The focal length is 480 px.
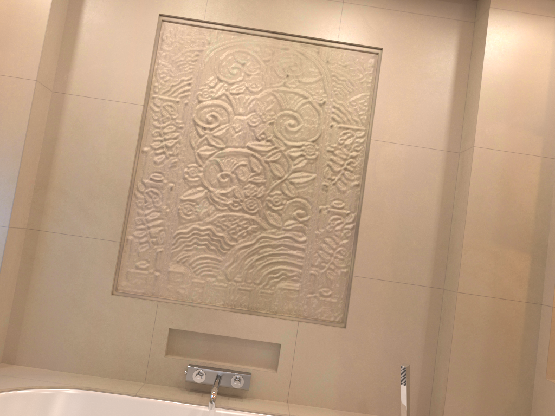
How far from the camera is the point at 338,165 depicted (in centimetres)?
226

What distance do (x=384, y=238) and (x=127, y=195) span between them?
3.92ft

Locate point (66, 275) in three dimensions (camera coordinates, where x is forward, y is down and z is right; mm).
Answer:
(2158, 303, -945)

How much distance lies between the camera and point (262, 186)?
225 centimetres

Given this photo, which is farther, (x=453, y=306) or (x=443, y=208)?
(x=443, y=208)

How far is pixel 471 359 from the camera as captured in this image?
2.04 meters

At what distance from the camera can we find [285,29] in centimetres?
228

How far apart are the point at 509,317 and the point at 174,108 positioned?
1.76 meters

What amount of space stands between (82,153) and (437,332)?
5.96ft

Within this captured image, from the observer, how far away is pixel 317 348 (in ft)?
7.11

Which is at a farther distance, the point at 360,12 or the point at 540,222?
the point at 360,12

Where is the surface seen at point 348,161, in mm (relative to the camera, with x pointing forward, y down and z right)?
(2266, -221, 336)

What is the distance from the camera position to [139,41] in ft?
7.38

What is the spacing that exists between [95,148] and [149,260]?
1.88ft

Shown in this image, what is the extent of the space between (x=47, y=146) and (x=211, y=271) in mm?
943

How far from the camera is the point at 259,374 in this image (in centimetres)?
215

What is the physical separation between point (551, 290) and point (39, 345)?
222 centimetres

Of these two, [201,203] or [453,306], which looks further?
[201,203]

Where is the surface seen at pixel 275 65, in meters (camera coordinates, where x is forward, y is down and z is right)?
(2.29, -0.68, -0.01)

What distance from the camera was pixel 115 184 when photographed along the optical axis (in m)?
2.20

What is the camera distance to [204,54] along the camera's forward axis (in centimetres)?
228
